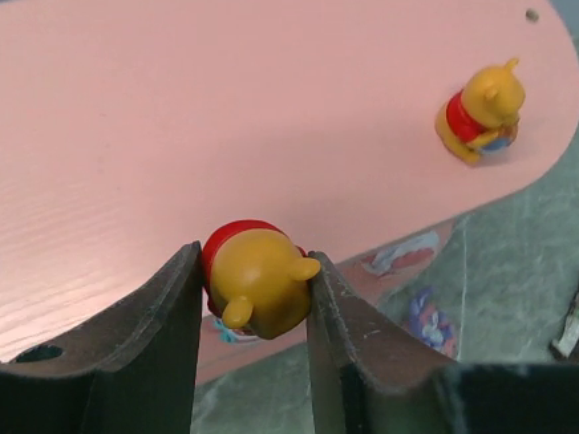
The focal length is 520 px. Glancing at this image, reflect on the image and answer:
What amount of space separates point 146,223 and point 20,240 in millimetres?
51

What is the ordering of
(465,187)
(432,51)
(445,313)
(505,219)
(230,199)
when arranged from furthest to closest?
(505,219) > (445,313) > (432,51) > (465,187) > (230,199)

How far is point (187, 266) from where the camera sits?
0.419 ft

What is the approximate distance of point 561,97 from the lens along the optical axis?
0.28 metres

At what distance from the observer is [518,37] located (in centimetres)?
28.7

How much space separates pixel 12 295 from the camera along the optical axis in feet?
0.66

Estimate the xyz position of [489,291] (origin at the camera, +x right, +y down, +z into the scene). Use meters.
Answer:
(0.236, 0.087, 0.620)

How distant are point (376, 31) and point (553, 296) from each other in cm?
48.6

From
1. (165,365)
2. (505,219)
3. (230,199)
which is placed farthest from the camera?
(505,219)

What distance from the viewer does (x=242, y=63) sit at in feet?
0.83

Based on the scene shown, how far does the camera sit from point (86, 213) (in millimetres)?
217

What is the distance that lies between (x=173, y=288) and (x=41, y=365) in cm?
4.5

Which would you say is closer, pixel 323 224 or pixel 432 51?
pixel 323 224

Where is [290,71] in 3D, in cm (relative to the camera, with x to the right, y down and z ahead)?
(0.0, -7.3, 25.6)

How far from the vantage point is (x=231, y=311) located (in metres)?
0.12

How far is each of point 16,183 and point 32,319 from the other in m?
0.06

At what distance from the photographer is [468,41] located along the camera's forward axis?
28.0 cm

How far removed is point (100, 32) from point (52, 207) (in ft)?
0.30

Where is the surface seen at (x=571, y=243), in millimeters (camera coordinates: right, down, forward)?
(356, 33, 660)

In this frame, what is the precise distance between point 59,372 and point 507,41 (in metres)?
0.29

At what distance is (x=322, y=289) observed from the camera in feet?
0.38

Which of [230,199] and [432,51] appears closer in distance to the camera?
[230,199]
